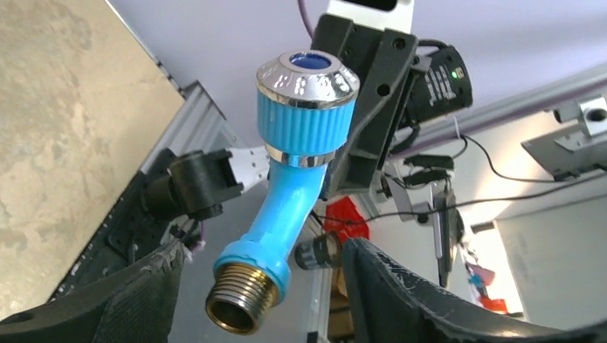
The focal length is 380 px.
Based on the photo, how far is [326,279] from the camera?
0.977 m

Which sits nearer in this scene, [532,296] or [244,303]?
[244,303]

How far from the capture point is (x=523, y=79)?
2.190 feet

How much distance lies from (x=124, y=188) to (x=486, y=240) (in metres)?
2.901

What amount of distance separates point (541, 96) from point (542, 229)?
7.990 feet

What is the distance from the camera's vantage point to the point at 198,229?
597 mm

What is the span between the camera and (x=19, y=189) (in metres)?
0.392

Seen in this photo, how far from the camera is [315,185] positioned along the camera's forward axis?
6.16 inches

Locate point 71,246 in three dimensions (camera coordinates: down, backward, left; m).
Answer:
(0.088, -0.422, 0.271)

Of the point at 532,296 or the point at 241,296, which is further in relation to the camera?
the point at 532,296

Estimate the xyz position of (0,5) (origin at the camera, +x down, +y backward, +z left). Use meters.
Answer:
(-0.199, -0.441, 0.365)

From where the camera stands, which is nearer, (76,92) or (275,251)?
(275,251)

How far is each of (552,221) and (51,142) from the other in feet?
10.034

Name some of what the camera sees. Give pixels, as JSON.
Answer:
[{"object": "brass thread", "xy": [240, 296]}]

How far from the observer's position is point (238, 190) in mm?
490

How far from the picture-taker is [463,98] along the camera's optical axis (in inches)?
11.90

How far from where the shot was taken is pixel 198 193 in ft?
1.503

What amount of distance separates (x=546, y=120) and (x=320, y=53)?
2.780 feet
